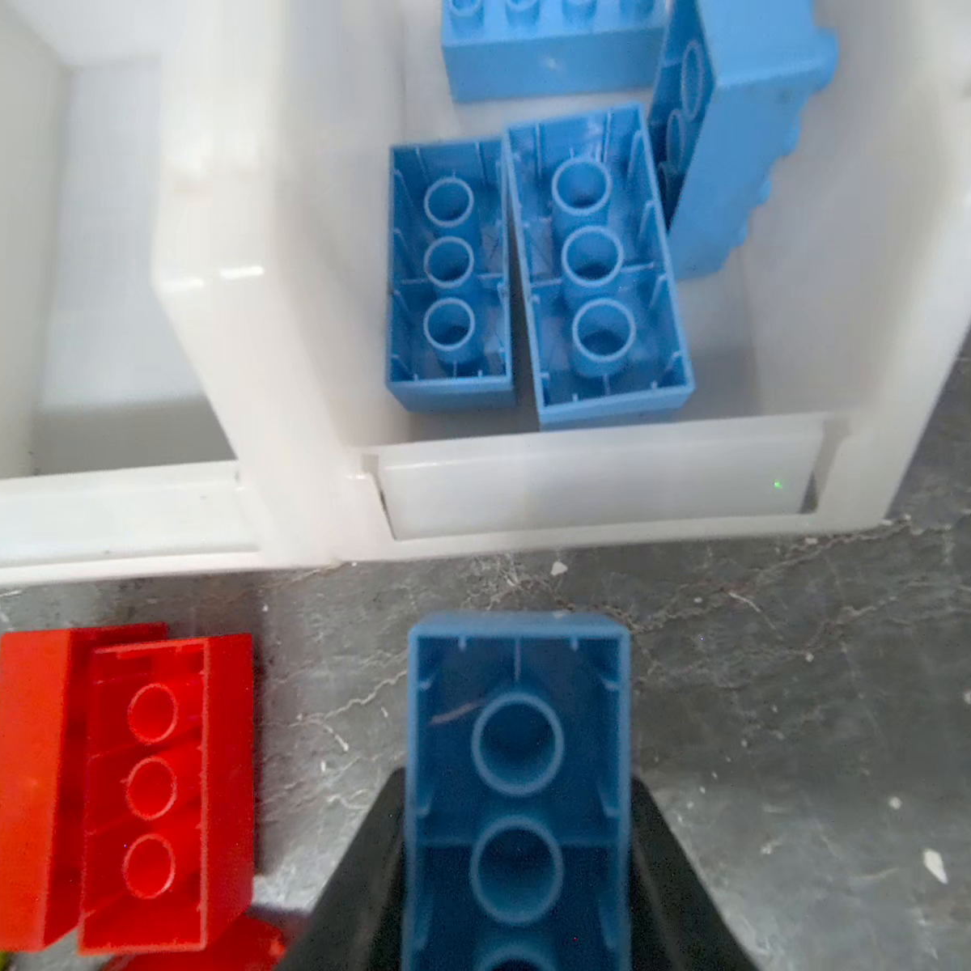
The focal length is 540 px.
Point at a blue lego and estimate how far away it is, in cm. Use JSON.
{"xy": [519, 682], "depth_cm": 7.9}
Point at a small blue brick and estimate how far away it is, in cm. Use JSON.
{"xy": [449, 311], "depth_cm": 13.7}
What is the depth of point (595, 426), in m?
0.115
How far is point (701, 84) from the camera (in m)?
0.106
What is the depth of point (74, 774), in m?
0.126
